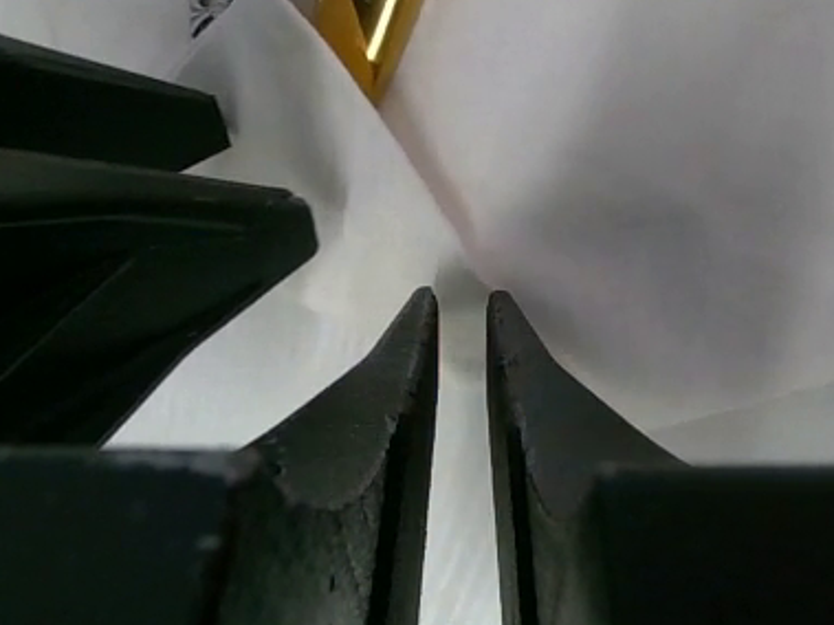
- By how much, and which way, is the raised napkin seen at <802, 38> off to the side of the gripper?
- right: 50mm
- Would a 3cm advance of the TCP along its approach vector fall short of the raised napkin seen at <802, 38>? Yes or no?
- no
